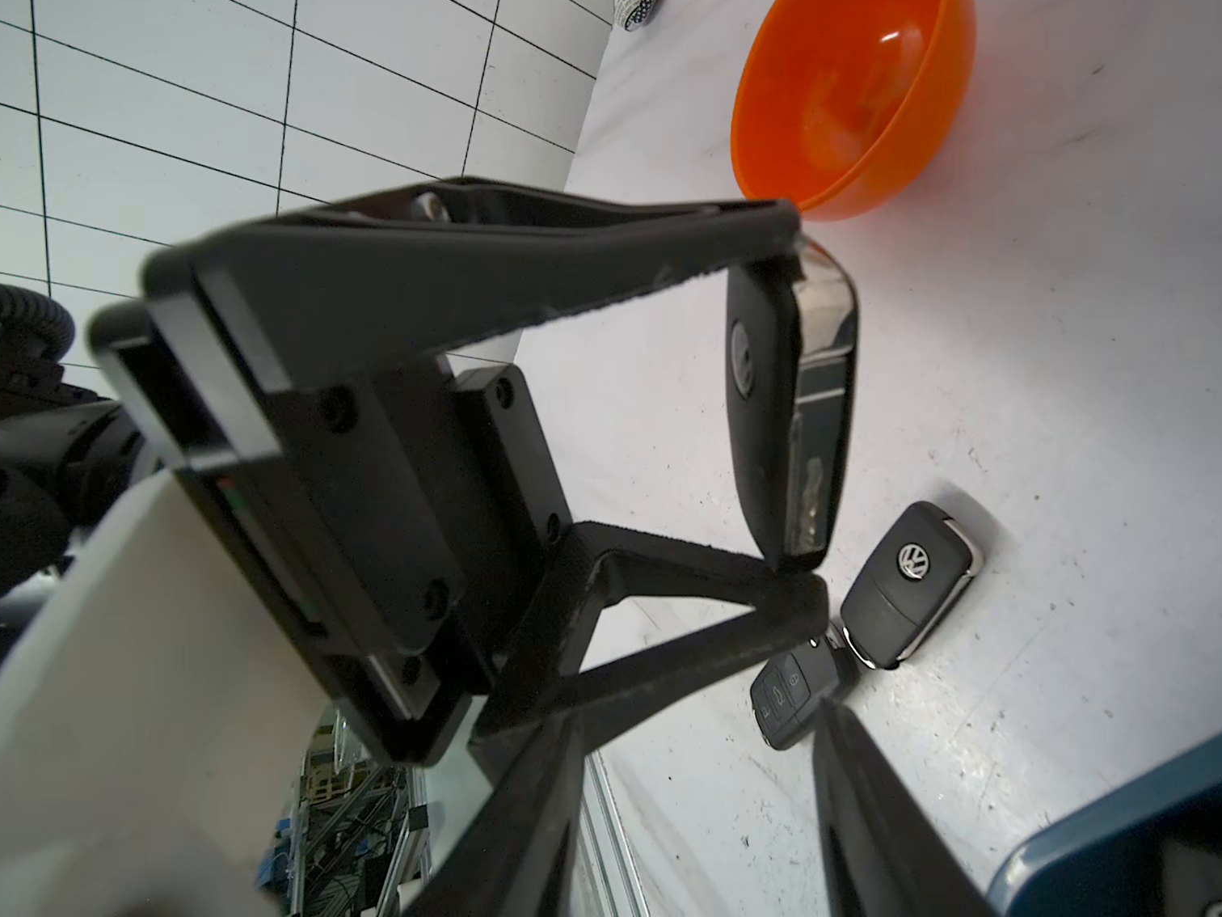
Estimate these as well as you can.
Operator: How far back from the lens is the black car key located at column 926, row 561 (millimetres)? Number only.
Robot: 208
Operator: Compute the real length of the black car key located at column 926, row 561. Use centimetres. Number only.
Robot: 6.7
